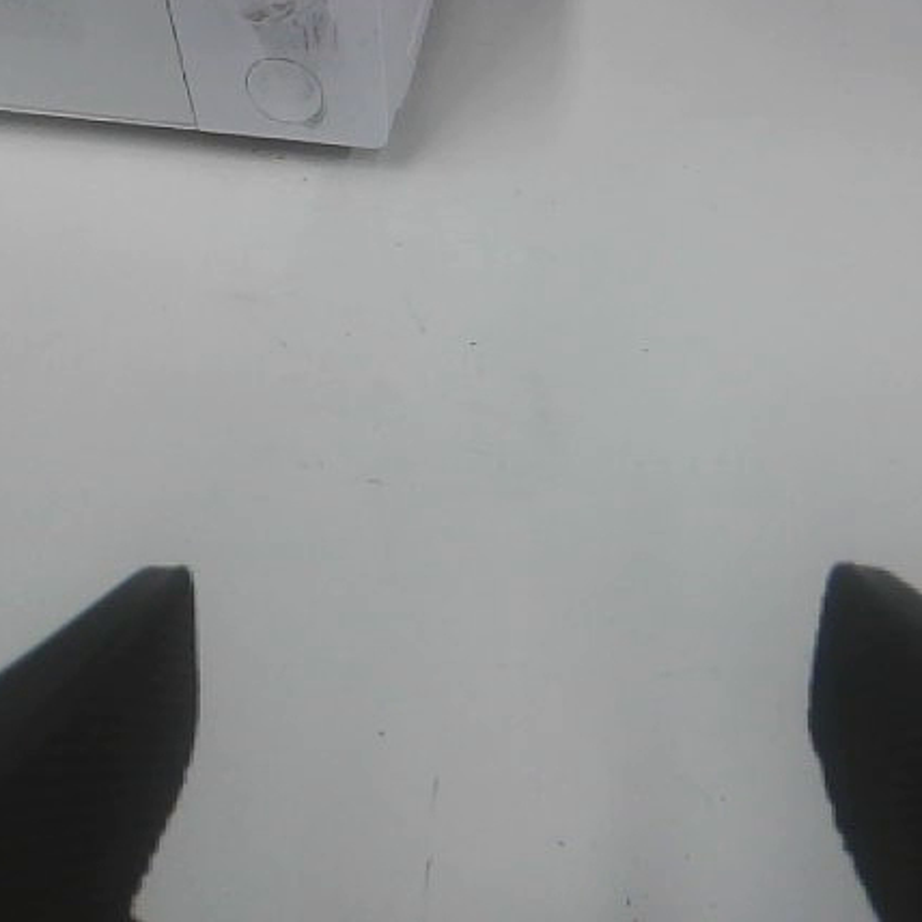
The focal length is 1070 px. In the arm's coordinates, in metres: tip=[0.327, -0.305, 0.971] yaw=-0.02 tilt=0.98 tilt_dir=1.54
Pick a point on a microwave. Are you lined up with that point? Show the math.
Microwave: pixel (240, 11)
Where the gripper would land if lowered straight down: below the picture
Offset right in the picture ≈ -0.101 m
Offset up in the picture ≈ 0.334 m
Picture right, in the arm's axes = (cos(yaw), sin(yaw)) = (cos(-0.02), sin(-0.02)) = (1.000, -0.020)
Picture up, in the arm's axes = (-sin(yaw), cos(yaw)) = (0.020, 1.000)
Move = offset right × picture right + offset up × picture up = -0.101 × (1.000, -0.020) + 0.334 × (0.020, 1.000) = (-0.094, 0.336) m
New position = tip + move = (0.327, -0.305) + (-0.094, 0.336) = (0.233, 0.031) m
Length of the move = √((-0.094)² + 0.336²) = 0.349 m
Lined up (within 0.02 m)? 0.349 ≥ 0.02, so no
